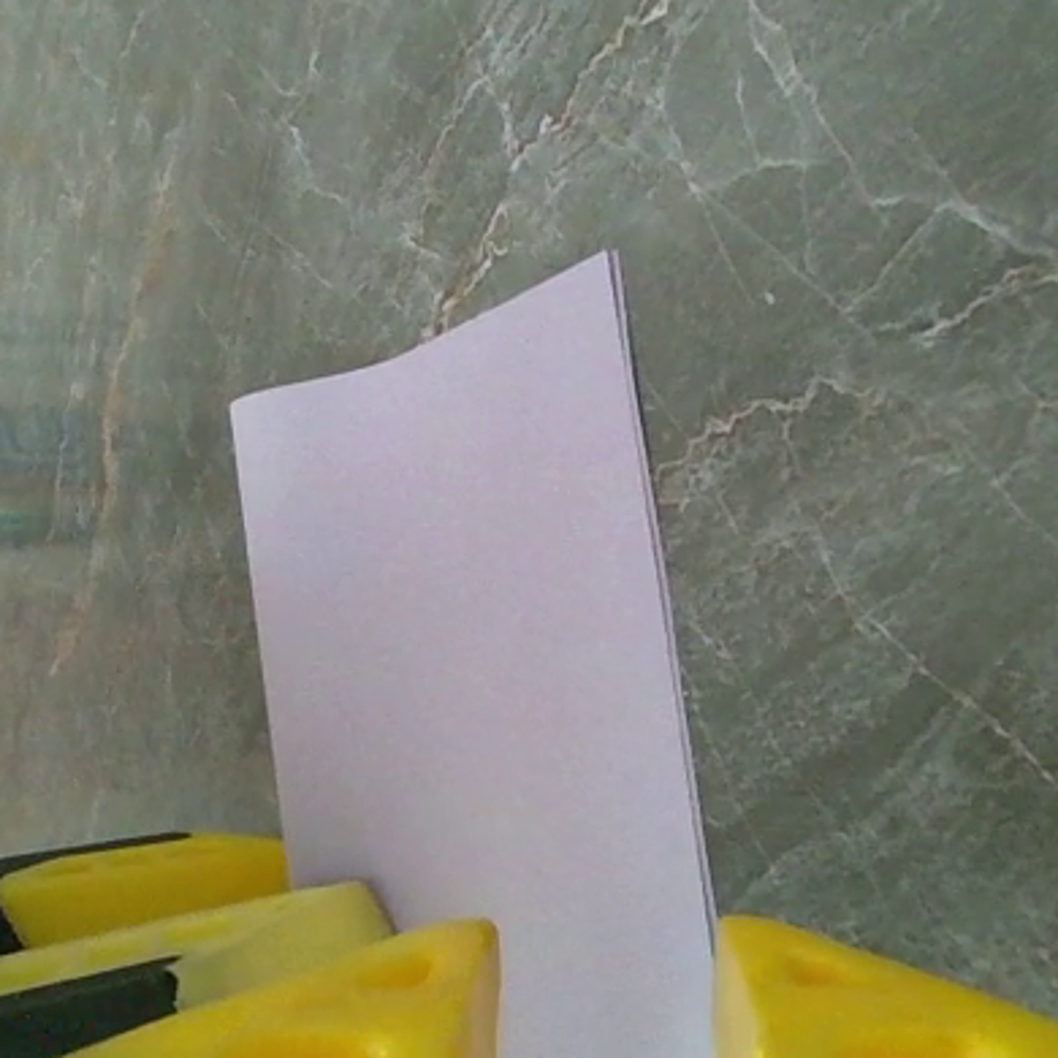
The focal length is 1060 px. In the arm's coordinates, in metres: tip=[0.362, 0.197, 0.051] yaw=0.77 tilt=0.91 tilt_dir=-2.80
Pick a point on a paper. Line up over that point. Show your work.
Paper: pixel (470, 665)
Where the gripper would land: (847, 867)
Error right in the image ~ -0.068 m
Error up in the image ~ 0.012 m
Image right, in the arm's axes = (cos(yaw), sin(yaw)) = (cos(0.77), sin(0.77)) = (0.718, 0.696)
Image up, in the arm's axes = (-sin(yaw), cos(yaw)) = (-0.696, 0.718)
Move = error right * image right + error up * image up = -0.068 * (0.718, 0.696) + 0.012 * (-0.696, 0.718) = (-0.057, -0.039) m
New position = tip + move = (0.362, 0.197) + (-0.057, -0.039) = (0.305, 0.158) m
Distance to move = sqrt((-0.057)**2 + (-0.039)**2) = 0.069 m
Already lined up (within 0.02 m)? 0.069 >= 0.02, so no
